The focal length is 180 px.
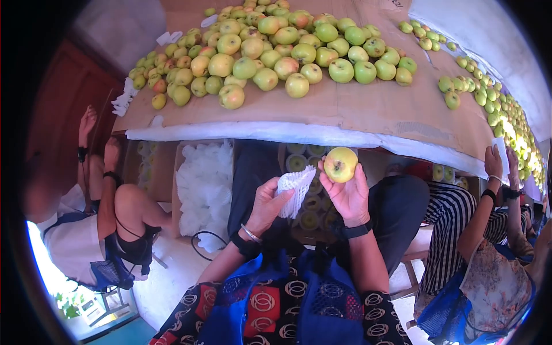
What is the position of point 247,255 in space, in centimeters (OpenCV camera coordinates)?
(-9.2, 15.8, 32.8)

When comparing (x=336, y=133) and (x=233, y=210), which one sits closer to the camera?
(x=336, y=133)

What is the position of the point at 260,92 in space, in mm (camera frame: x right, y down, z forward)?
(-85, -224, 420)

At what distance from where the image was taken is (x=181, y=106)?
16.59 inches

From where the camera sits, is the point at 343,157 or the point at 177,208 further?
the point at 177,208

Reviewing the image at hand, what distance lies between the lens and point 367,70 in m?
0.365

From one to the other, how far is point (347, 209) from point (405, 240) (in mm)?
157

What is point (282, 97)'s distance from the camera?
1.367 ft

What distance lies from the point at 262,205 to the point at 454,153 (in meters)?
0.565

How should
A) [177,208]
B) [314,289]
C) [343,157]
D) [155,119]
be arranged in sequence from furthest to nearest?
[177,208] → [155,119] → [343,157] → [314,289]

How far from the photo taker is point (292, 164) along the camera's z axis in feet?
2.290

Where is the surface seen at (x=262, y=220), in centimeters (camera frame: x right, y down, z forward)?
(-5.8, 8.1, 32.8)

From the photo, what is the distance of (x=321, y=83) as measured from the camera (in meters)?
0.419

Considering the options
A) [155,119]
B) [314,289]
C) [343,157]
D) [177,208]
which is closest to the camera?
[314,289]

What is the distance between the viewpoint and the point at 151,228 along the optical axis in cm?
53.1

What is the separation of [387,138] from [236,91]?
0.383 meters

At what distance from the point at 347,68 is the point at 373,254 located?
439 mm

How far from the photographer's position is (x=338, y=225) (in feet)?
1.210

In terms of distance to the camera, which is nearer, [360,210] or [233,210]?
[360,210]

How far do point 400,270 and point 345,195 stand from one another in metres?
0.742

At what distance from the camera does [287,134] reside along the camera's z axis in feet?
1.338

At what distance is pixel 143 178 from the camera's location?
2.230 feet

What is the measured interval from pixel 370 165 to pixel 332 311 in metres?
0.700
